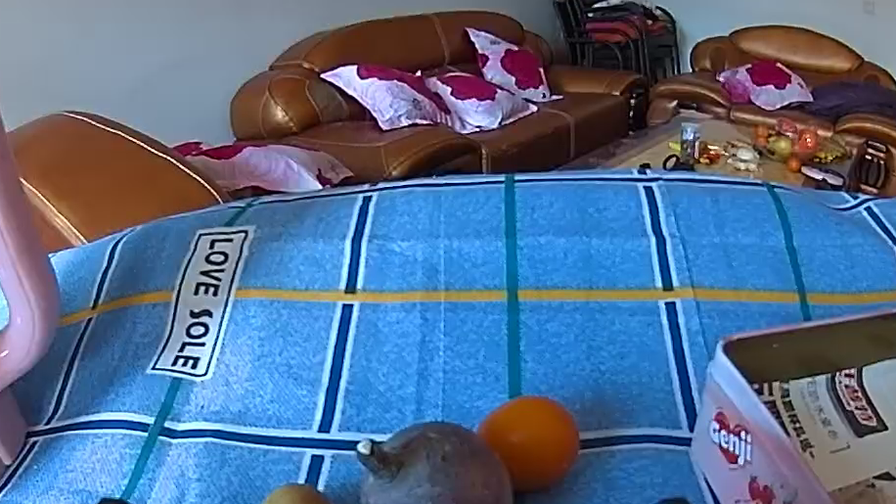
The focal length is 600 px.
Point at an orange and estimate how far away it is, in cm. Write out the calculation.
Position in the image: (529, 443)
Edges: (510, 400), (561, 480)
Size in the image = sqrt((561 - 510)**2 + (480 - 400)**2) = 95 px
Real size ~ 3.4 cm
Depth = focal length * real size / size in the image = 600 * 3.4 / 95 = 21.5 cm
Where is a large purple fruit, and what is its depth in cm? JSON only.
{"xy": [436, 496], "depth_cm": 16.5}
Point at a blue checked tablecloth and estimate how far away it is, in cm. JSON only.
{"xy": [428, 271], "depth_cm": 29.0}
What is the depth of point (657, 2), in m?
3.341
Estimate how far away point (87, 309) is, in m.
0.315
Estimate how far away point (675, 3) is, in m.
3.269
